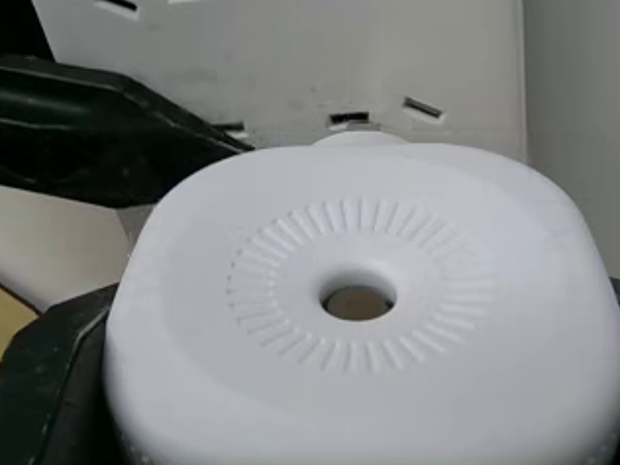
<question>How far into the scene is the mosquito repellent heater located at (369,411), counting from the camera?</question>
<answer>2.8 inches</answer>
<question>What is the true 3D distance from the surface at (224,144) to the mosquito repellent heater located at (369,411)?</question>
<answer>3.0 inches</answer>
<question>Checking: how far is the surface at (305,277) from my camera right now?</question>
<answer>3.5 inches</answer>
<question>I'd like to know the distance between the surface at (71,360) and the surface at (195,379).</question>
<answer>0.5 inches</answer>
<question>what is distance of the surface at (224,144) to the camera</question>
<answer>5.4 inches</answer>
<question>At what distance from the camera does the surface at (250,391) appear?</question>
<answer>2.9 inches</answer>
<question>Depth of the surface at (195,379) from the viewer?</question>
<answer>2.9 inches</answer>
